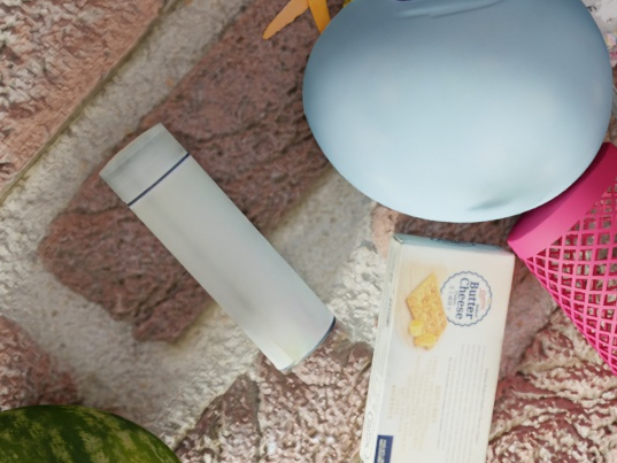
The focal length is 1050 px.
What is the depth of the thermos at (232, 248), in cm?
89.0
